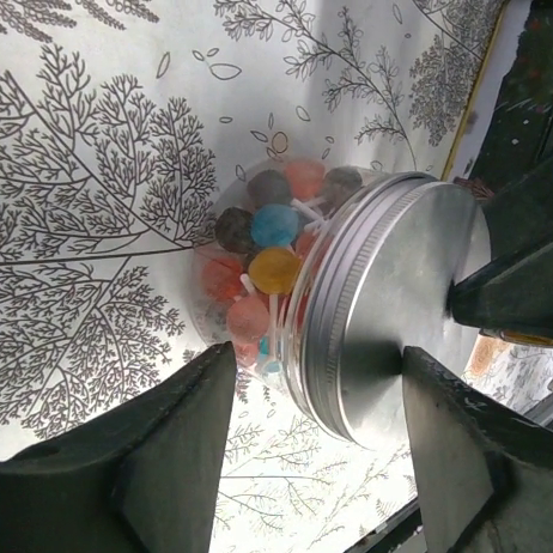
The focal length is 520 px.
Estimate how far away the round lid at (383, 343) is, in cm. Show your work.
Real size: about 7.5 cm
Edges: (350, 440), (439, 182)
Size in pixels = sqrt((439 - 350)^2 + (440 - 182)^2) = 273 px
Depth = focal length * real size / size in pixels = 520 * 7.5 / 273 = 14.3 cm
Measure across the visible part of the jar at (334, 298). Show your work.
Real size: about 6.8 cm
Edges: (295, 402), (382, 174)
Size in pixels = sqrt((382 - 295)^2 + (402 - 174)^2) = 244 px
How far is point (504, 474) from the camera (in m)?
0.07
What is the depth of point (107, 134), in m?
0.14
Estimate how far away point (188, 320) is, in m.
0.17
